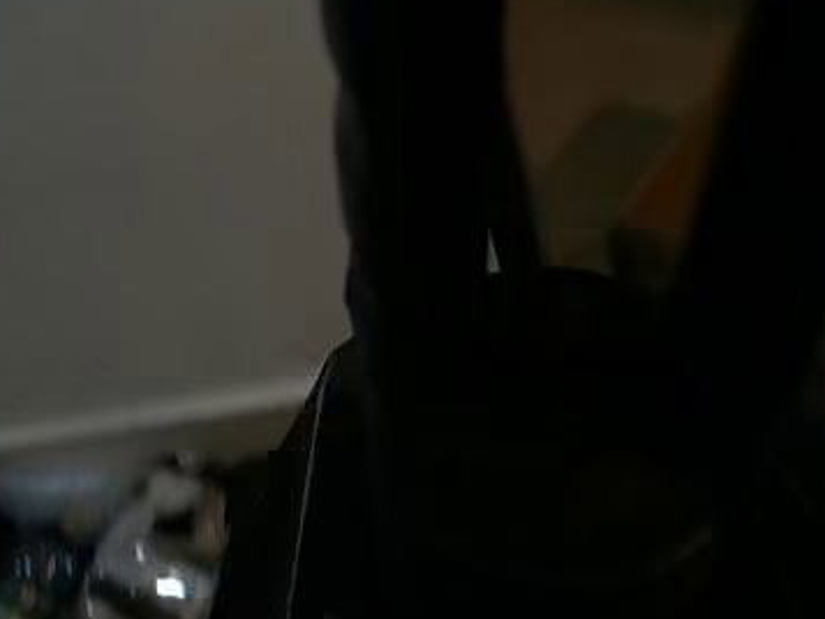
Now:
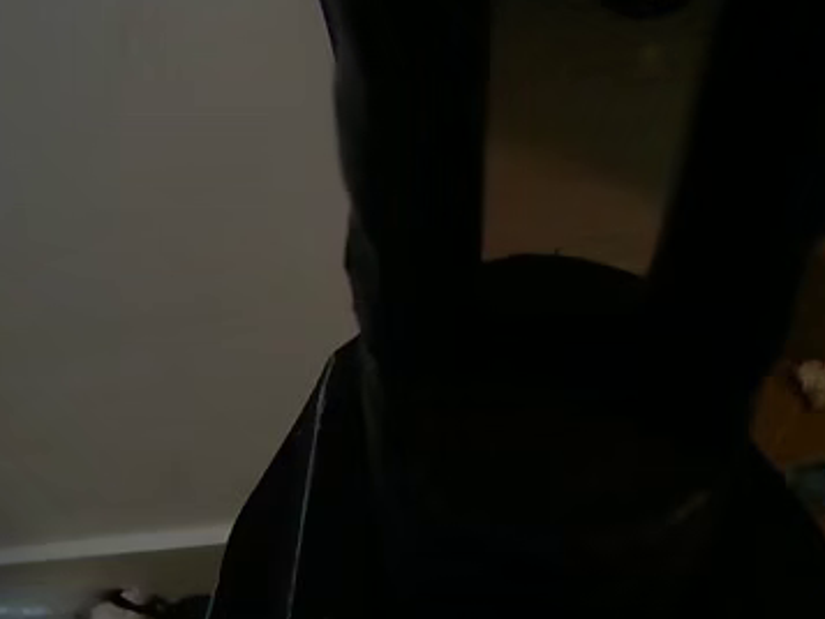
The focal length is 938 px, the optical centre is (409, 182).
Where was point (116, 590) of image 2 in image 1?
[171, 455]
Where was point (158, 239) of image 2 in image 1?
[186, 77]
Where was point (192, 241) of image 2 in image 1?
[225, 77]
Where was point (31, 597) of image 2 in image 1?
[84, 469]
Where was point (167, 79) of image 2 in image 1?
out of view
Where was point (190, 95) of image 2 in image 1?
out of view
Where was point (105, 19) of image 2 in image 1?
out of view
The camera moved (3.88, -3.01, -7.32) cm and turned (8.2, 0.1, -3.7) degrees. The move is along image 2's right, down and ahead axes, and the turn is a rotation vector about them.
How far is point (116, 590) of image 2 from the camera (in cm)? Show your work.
Same point in image 1: (171, 455)
Lens distortion: small
With the camera's turn undone = (171, 455) rotated by (-8.2, -0.1, 3.7) degrees = (134, 591)
Disparity in x = 134 - 116 = 18 px
Pixels from centre = 134 - 409 = -275 px
Depth = (focal length * move right - pixels from centre * move ahead) / disparity = (938 * 3.88 - (-275) * (-7.32)) / 18 = (3639.44 - 2013) / 18 = 1626.44 / 18 = 90.4 cm
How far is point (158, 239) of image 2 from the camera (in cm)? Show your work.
Same point in image 1: (186, 77)
Lens distortion: small
With the camera's turn undone = (186, 77) rotated by (-8.2, -0.1, 3.7) degrees = (189, 197)
Disparity in y = 197 - 239 = -42 px
Pixels from centre = 197 - 182 = 15 px
Depth = (focal length * move down - pixels from centre * move ahead) / disparity = (938 * (-3.01) - 15 * (-7.32)) / (-42) = (-2823.38 - (-109.8)) / (-42) = -2713.58 / (-42) = 64.6 cm
